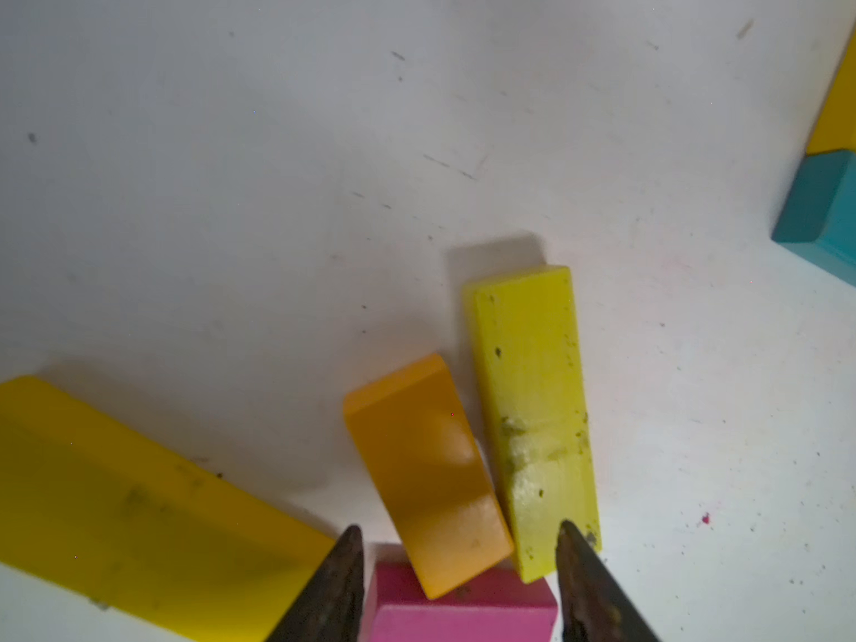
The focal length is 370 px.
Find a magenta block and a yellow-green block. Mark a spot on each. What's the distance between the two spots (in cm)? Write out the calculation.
Magenta block: at (486, 627), depth ≈ 11.7 cm
Yellow-green block: at (520, 309), depth ≈ 10.1 cm
Difference in the image plane ≈ 9.3 cm
Depth difference = 11.7 − 10.1 = 1.6 cm
Total distance = √(difference in the image plane² + depth difference²) = √(9.3² + 1.6²) = 9.4 cm
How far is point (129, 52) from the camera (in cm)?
8.2
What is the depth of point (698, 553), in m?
0.151
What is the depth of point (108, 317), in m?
0.090
